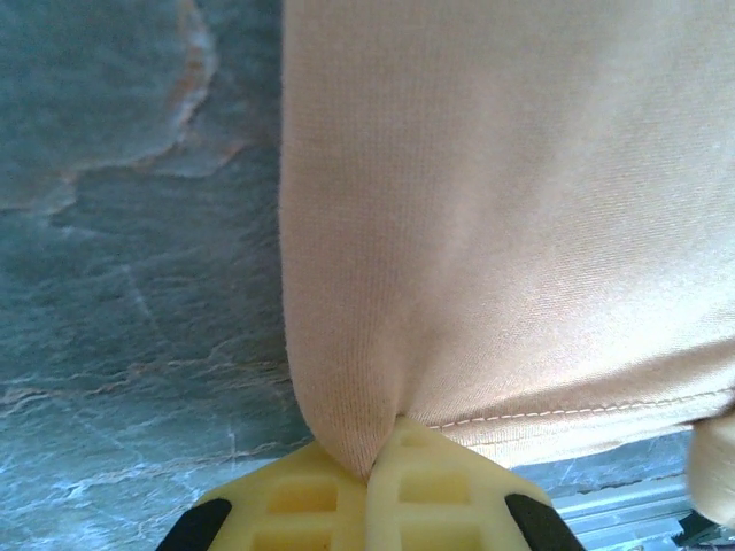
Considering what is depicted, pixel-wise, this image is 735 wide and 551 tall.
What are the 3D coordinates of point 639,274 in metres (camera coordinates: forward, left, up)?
(0.077, -0.047, 0.000)

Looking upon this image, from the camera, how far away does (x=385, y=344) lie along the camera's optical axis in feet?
0.23

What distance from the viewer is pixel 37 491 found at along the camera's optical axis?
3.23 inches

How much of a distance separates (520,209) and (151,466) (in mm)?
80

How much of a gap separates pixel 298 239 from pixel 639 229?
5.3cm

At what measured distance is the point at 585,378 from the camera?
96 mm

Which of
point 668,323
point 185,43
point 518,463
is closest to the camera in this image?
point 185,43

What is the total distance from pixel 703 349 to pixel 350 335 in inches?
3.36

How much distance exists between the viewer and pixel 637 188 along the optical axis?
6.5 cm

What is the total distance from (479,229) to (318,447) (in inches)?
1.82

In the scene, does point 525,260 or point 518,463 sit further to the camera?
point 518,463

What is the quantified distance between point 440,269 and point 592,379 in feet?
0.18

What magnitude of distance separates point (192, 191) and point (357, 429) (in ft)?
0.15

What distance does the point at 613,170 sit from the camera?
0.06m

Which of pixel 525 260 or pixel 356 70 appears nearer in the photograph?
pixel 356 70

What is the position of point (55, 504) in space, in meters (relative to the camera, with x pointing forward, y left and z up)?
(0.087, 0.059, -0.044)

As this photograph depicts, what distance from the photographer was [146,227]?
5.0 cm

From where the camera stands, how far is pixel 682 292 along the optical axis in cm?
8.3

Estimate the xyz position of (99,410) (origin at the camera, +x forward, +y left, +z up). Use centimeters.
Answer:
(7.0, 4.1, -2.1)

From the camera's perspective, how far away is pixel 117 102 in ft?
0.13

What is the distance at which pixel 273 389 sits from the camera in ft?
0.25

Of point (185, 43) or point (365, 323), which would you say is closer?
point (185, 43)

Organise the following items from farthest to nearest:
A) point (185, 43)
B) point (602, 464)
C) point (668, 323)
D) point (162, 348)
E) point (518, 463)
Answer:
1. point (602, 464)
2. point (518, 463)
3. point (668, 323)
4. point (162, 348)
5. point (185, 43)
